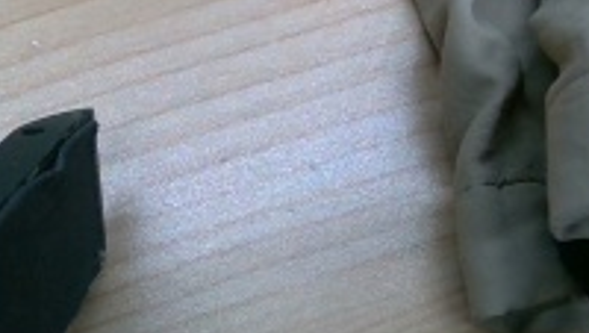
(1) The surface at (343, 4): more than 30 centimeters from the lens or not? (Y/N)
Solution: N
